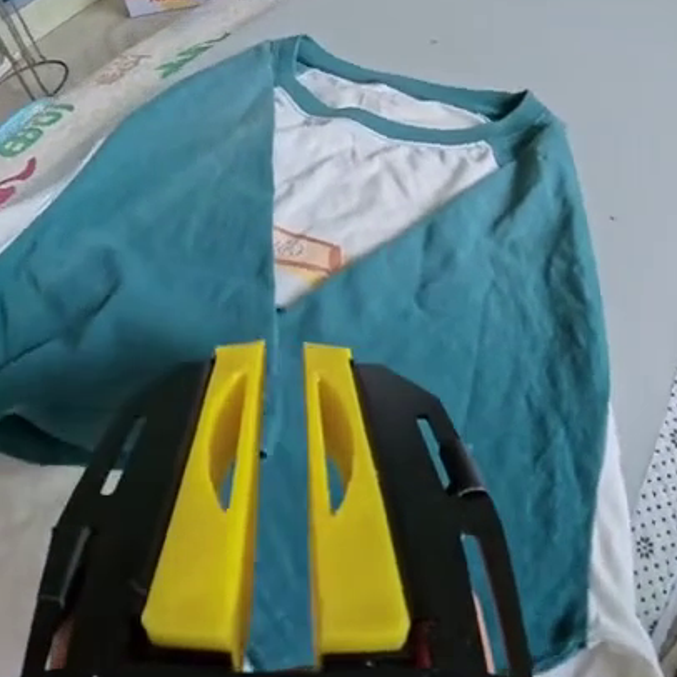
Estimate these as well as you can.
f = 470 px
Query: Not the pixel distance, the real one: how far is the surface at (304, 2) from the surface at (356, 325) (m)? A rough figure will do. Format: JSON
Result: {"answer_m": 0.48}
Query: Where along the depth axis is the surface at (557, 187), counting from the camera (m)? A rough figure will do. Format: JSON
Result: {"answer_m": 0.31}
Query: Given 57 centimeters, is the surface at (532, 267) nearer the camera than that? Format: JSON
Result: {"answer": true}
